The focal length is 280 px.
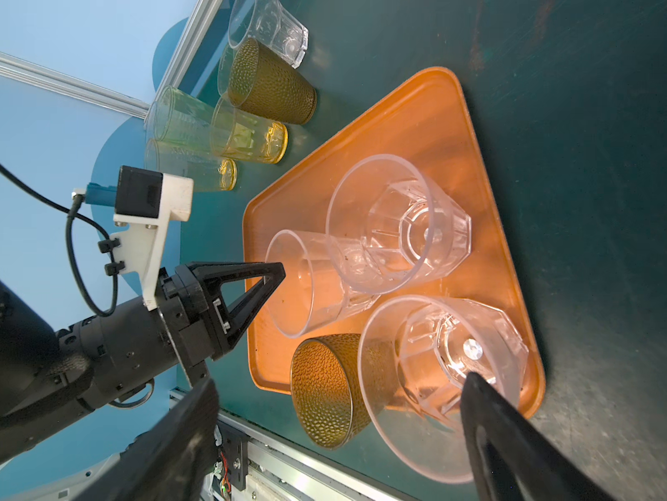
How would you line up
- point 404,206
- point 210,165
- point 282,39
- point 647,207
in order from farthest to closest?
point 210,165 → point 282,39 → point 404,206 → point 647,207

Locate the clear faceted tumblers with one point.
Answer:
(406, 230)

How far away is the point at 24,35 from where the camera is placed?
1.845 ft

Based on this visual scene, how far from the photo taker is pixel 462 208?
0.23 m

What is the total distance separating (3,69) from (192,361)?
856 mm

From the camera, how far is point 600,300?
170 millimetres

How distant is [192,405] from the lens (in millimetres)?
84

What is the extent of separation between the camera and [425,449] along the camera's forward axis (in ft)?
0.53

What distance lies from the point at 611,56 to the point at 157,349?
34.7cm

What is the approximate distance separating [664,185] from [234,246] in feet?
1.75

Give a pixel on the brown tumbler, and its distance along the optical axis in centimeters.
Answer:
(324, 390), 23.5 centimeters

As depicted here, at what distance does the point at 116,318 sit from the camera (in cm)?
19.6

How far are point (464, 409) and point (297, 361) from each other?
0.572 feet

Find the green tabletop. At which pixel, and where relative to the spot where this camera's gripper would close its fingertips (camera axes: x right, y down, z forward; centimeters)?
(601, 173), offset (16.5, -8.8, 7.2)

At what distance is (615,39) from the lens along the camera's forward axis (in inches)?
6.48

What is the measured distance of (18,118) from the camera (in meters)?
0.61

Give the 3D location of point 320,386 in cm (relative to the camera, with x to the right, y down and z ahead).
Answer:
(-1.1, 10.3, 23.8)

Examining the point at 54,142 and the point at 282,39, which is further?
the point at 54,142

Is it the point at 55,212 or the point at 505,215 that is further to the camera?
the point at 55,212

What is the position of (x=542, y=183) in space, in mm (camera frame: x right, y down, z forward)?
(143, -43, 191)
